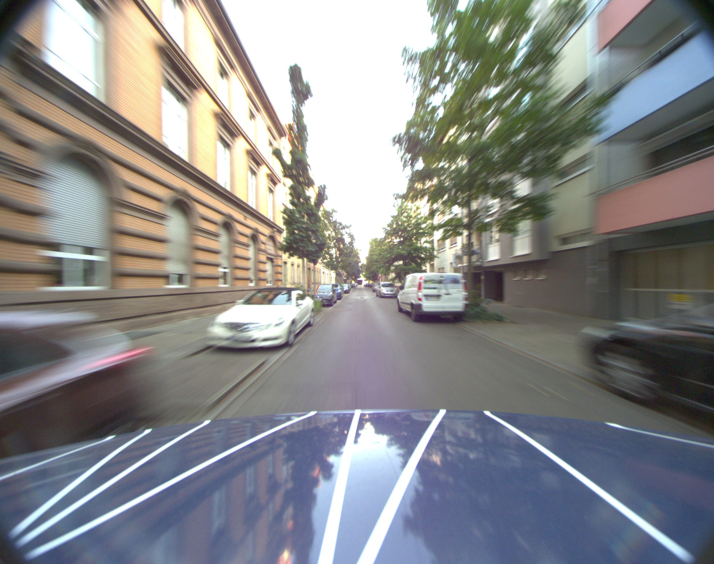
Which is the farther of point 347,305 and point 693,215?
point 347,305

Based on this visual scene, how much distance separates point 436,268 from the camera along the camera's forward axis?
27.3 m

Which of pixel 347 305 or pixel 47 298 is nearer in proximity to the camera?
pixel 47 298

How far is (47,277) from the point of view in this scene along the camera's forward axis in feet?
17.1

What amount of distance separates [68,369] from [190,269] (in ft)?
31.4

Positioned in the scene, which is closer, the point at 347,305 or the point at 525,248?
the point at 525,248

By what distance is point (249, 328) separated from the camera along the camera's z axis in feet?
17.4

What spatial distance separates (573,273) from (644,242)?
8.58 ft

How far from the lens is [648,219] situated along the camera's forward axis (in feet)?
20.2

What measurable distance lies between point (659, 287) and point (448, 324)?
19.9 feet

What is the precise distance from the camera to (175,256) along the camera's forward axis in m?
9.36

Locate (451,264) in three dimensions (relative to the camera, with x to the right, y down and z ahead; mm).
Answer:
(8672, -1914, 23271)

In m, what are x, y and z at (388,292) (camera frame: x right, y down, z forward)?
(2.93, 0.73, 24.48)

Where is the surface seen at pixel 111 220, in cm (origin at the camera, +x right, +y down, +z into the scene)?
(-664, -174, 675)

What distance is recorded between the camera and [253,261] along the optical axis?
1618cm

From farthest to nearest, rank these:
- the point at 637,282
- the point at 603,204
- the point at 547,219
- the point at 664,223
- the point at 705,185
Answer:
the point at 547,219, the point at 637,282, the point at 603,204, the point at 664,223, the point at 705,185

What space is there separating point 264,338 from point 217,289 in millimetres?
7585

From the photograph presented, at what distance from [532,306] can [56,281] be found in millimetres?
16919

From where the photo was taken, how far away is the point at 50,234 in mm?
5610

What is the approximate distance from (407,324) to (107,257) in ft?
31.1

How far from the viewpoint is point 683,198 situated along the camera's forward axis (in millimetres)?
5501

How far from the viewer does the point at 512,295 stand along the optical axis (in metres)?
13.8

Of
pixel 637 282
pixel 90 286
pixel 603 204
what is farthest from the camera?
pixel 637 282
